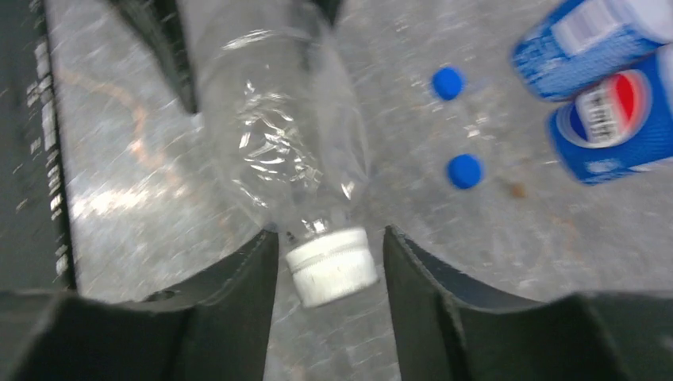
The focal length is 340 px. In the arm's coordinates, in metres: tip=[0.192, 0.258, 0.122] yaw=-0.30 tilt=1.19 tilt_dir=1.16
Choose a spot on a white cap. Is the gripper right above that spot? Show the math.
White cap: pixel (330, 263)
Where the gripper would land: (291, 255)
Gap right in the image ≈ -0.007 m, ignoring height (the point only appears right of the landing spot because of the viewpoint)
Gap up in the image ≈ -0.016 m
Image right, in the arm's axes = (cos(yaw), sin(yaw)) = (cos(-0.30), sin(-0.30)) = (0.955, -0.296)
Image up, in the arm's axes = (-sin(yaw), cos(yaw)) = (0.296, 0.955)
Move = gap right · image right + gap up · image up = -0.007 · (0.955, -0.296) + (-0.016) · (0.296, 0.955) = (-0.011, -0.013) m
Goal = tip + move = (0.192, 0.258) + (-0.011, -0.013) = (0.181, 0.245) m
Length of the move = √((-0.011)² + (-0.013)²) = 0.017 m
Lined up (within 0.02 m)? 0.017 < 0.02, so yes
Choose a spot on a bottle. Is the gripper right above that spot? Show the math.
Bottle: pixel (295, 174)
Where the gripper would land: (291, 255)
Gap right in the image ≈ -0.021 m
Gap up in the image ≈ 0.016 m
Image right, in the arm's axes = (cos(yaw), sin(yaw)) = (cos(-0.30), sin(-0.30)) = (0.955, -0.296)
Image up, in the arm's axes = (-sin(yaw), cos(yaw)) = (0.296, 0.955)
Move = gap right · image right + gap up · image up = -0.021 · (0.955, -0.296) + 0.016 · (0.296, 0.955) = (-0.015, 0.021) m
Goal = tip + move = (0.192, 0.258) + (-0.015, 0.021) = (0.177, 0.279) m
Length of the move = √((-0.015)² + 0.021²) = 0.026 m
Lined up (within 0.02 m)? 0.026 ≥ 0.02, so no
